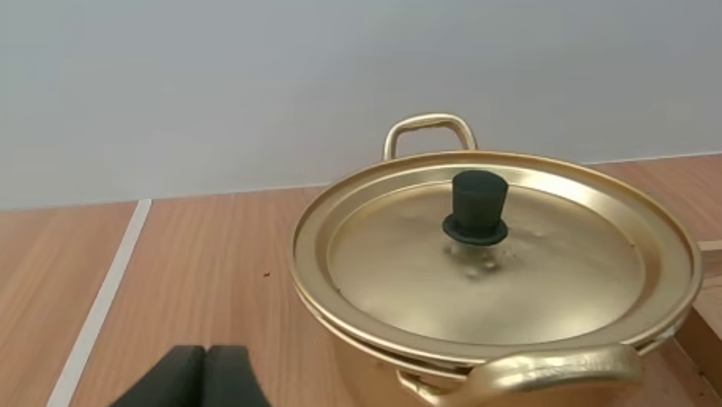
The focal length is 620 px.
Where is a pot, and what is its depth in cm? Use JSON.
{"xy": [500, 346], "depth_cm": 21.5}
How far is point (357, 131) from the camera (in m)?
0.47
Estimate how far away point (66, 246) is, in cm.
45.7
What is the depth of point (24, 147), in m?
0.49
